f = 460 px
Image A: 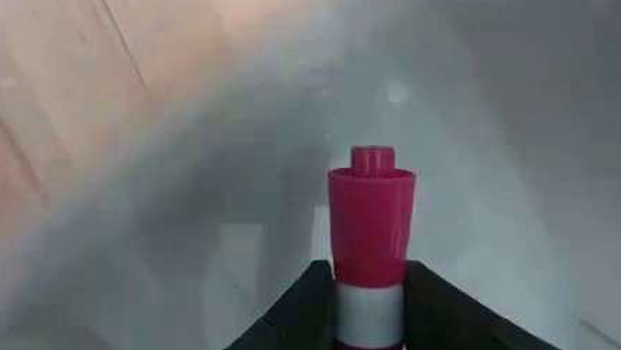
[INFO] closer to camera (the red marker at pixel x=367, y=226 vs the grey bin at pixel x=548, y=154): the red marker
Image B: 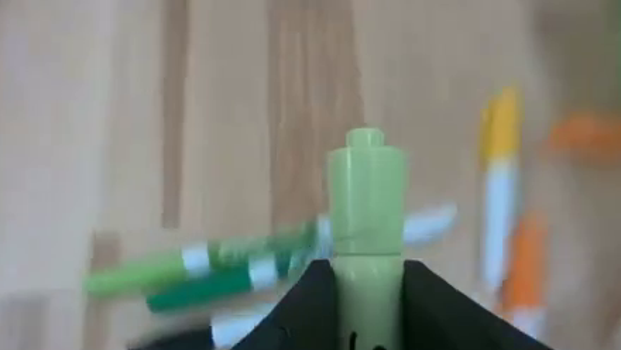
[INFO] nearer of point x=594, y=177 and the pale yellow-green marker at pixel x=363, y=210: the pale yellow-green marker at pixel x=363, y=210
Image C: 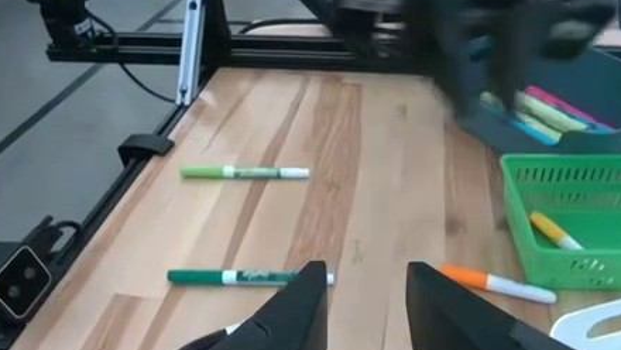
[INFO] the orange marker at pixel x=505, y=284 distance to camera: 33.9 cm
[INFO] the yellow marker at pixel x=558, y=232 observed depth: 37.7 cm
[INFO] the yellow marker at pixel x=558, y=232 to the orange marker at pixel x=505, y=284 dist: 8.0 cm
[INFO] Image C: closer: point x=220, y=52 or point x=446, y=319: point x=446, y=319
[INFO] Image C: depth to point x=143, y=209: 44.5 cm
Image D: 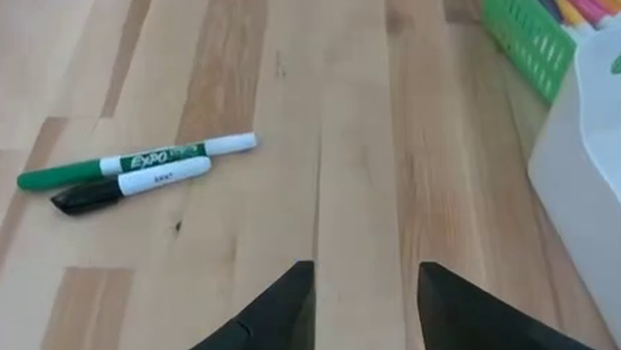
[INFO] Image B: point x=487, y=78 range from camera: 21.6 cm
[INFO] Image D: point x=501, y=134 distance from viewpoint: 27.4 cm
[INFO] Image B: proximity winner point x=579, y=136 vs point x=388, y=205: point x=388, y=205
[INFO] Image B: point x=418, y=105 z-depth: 21.6 cm
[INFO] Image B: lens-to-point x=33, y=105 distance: 24.7 cm
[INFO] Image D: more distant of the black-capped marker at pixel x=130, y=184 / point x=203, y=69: point x=203, y=69
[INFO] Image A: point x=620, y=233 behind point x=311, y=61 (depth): 5.3 cm
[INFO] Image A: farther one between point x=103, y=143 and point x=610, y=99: point x=610, y=99
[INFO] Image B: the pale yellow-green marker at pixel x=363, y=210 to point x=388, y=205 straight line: 0.5 cm
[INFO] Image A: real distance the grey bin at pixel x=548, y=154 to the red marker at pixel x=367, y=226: 8.6 cm
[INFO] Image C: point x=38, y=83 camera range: 247.3 cm
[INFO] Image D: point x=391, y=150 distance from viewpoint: 27.1 cm
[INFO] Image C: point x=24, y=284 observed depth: 34.4 cm
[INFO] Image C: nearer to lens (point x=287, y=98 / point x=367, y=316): point x=367, y=316
